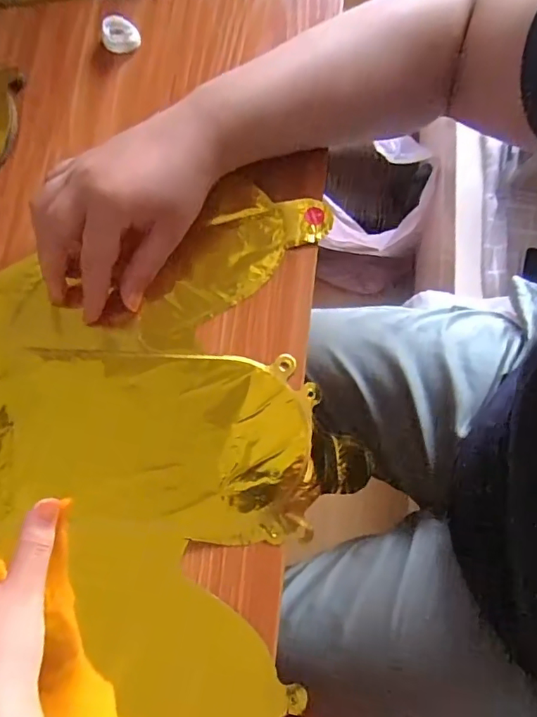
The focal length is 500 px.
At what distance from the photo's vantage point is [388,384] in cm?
55.1

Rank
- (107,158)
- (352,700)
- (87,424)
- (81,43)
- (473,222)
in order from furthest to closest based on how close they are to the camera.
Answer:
1. (473,222)
2. (352,700)
3. (81,43)
4. (87,424)
5. (107,158)

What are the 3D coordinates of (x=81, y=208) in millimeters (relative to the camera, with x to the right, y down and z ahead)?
(-114, -90, 320)

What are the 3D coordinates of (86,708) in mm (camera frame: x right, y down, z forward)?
(-111, 214, 294)

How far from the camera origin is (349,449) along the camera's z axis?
337 mm

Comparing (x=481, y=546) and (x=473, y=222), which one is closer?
(x=481, y=546)

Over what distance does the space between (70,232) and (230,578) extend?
239 millimetres

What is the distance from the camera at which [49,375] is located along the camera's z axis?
13.86 inches

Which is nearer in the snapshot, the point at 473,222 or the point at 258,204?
the point at 258,204

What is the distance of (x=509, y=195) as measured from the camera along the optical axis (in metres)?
0.751

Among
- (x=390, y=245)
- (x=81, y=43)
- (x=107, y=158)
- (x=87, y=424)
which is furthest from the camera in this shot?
(x=390, y=245)

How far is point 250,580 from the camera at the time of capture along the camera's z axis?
304 millimetres

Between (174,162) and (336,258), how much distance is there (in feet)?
2.627

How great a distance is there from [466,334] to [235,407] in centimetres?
29.4

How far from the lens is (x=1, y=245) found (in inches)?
15.07

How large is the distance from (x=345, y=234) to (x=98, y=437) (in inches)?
29.97

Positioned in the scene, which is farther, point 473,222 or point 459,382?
point 473,222

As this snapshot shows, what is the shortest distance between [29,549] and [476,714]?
438 millimetres

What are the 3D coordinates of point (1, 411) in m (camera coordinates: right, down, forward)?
(-0.180, 0.038, 0.342)

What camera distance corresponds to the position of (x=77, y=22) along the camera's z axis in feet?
1.408

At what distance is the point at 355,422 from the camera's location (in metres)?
0.554

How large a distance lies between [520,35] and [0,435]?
44.3 cm

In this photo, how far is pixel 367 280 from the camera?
1.135 metres
